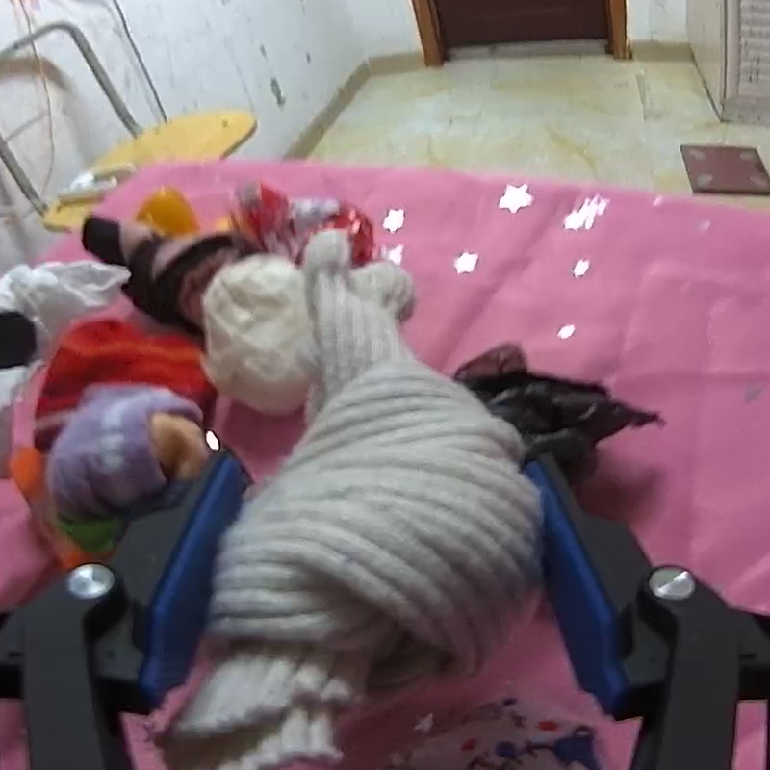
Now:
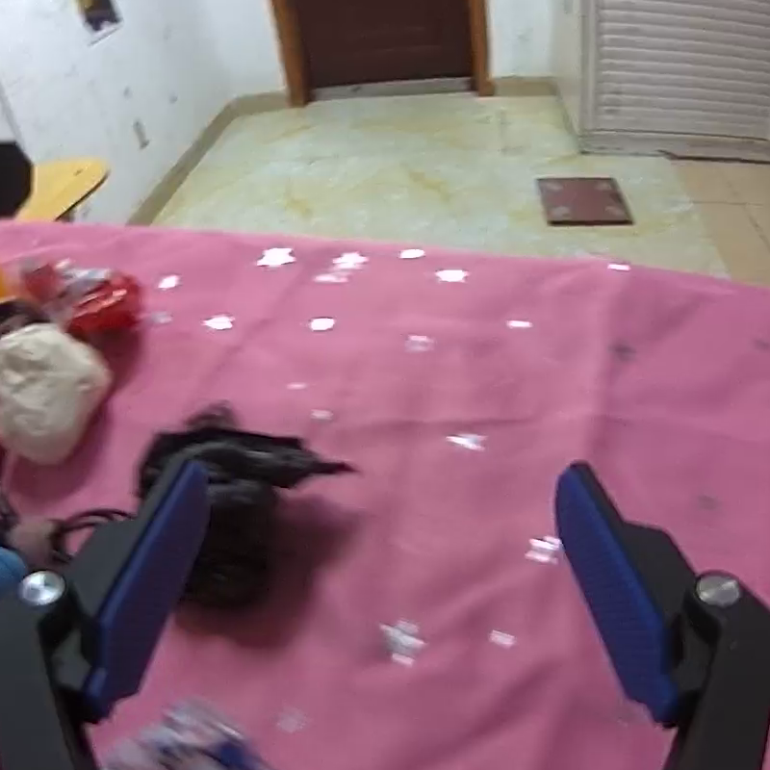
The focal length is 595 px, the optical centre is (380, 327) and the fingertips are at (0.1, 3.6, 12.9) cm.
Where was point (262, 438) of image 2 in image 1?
[565, 384]
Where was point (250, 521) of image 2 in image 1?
[580, 474]
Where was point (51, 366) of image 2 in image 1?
[287, 302]
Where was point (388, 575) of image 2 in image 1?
[693, 534]
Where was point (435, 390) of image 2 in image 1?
[712, 341]
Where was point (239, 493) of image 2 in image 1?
[564, 443]
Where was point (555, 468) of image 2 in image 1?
out of view
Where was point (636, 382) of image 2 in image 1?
out of view
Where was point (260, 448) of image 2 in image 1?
[565, 395]
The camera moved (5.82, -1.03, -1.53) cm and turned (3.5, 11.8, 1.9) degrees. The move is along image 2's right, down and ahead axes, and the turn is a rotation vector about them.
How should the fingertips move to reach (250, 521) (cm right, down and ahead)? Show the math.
Match in image 1: (580, 474)
Lens distortion: too large to triangulate
Depth ~ 16.4 cm
Right of the camera ~ -3.8 cm
Down from the camera ~ 5.7 cm
From the fingertips = (right, down, depth) - fingertips = (-3.8, 5.7, 16.4) - (0.1, 3.6, 12.9) = (-3.9, 2.1, 3.5) cm
Between the fingers? no
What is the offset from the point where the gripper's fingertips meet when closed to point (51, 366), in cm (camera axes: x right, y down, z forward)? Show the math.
Match in image 1: (287, 302)
Lens distortion: too large to triangulate
Depth ~ 21.6 cm
Right of the camera ~ -13.4 cm
Down from the camera ~ 1.6 cm
From the fingertips = (right, down, depth) - fingertips = (-13.4, 1.6, 21.6) - (0.1, 3.6, 12.9) = (-13.5, -2.0, 8.7) cm
Between the fingers? no
